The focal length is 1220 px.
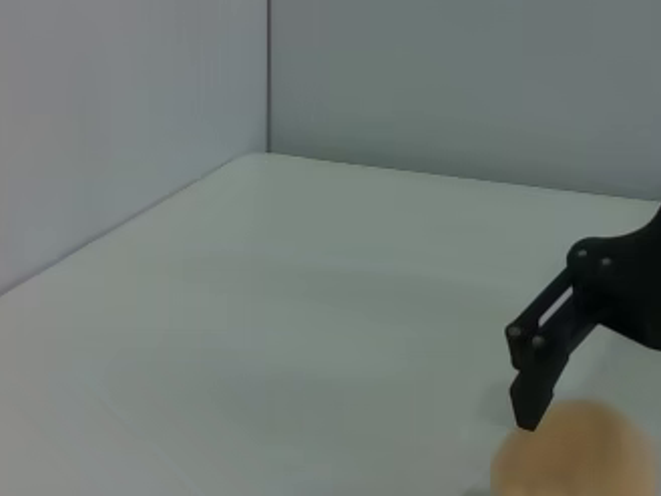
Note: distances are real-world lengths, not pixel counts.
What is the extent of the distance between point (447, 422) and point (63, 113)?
29.9 centimetres

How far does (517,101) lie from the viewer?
0.903m

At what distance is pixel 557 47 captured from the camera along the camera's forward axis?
88.1cm

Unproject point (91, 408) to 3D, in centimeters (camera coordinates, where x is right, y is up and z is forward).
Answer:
(-10.6, -7.1, 54.4)

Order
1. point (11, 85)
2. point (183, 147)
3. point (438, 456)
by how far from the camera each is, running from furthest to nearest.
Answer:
1. point (183, 147)
2. point (11, 85)
3. point (438, 456)

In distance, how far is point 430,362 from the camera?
0.603 meters

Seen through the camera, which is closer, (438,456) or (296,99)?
(438,456)

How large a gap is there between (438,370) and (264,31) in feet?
1.416

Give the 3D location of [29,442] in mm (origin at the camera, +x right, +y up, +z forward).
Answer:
(-125, -81, 512)

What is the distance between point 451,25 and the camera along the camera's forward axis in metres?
0.902

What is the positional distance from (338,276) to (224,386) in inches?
6.41

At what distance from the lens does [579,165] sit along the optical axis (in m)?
0.903

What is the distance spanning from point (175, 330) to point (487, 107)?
0.372 meters

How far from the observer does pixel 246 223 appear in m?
0.801

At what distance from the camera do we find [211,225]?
2.605ft

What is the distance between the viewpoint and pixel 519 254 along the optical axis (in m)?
0.765

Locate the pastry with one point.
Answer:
[575, 482]

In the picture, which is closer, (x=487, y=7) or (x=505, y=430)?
(x=505, y=430)
